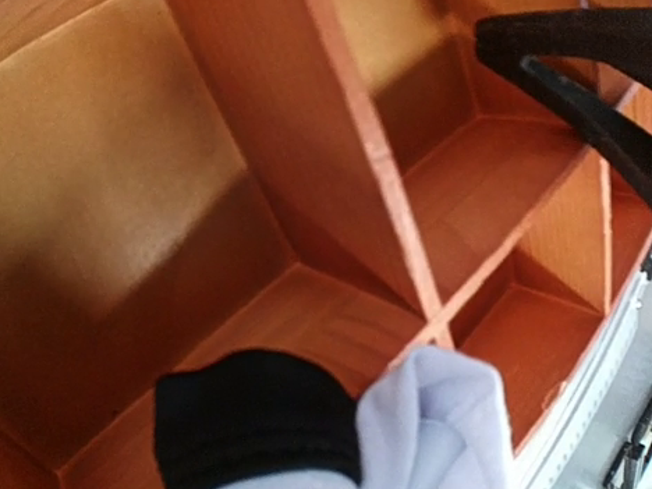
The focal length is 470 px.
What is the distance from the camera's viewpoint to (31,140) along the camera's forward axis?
0.250ft

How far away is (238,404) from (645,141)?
0.397ft

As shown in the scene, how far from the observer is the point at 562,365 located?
156 mm

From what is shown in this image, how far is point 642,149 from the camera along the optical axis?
0.350ft

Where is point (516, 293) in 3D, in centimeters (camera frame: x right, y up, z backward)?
(8.1, -2.0, -18.9)

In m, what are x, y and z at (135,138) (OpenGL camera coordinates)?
(-0.039, 0.022, -0.089)

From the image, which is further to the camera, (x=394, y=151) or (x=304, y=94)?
(x=394, y=151)

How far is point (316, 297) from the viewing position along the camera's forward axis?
108 mm

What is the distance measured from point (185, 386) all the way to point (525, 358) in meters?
0.13

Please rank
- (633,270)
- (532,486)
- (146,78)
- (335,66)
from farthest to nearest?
(532,486) > (633,270) > (146,78) > (335,66)

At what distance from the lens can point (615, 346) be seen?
1.108ft

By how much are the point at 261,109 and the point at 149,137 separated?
0.080 ft

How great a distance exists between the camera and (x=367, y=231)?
0.289 feet

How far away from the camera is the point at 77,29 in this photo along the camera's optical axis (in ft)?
0.25

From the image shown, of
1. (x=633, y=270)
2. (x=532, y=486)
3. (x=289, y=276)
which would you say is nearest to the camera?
(x=289, y=276)

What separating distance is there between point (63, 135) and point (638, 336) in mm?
504

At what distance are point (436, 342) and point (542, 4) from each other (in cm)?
9.9

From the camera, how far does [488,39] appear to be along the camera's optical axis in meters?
0.12

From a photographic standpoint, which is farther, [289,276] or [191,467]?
[289,276]

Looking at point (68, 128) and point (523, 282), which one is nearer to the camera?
point (68, 128)

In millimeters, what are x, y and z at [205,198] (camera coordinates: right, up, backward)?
(-27, 10, -102)

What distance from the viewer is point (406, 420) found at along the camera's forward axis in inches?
3.09

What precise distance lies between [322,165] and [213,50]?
3.2 cm
